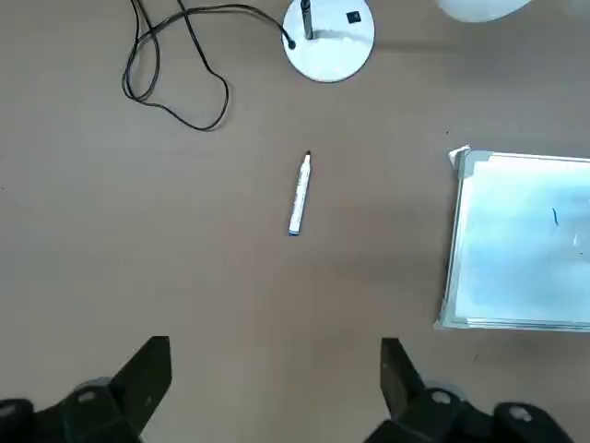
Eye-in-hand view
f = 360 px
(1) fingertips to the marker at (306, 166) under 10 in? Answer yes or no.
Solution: No
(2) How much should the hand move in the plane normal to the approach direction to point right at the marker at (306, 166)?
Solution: 0.7 in to the right, 3.6 in up
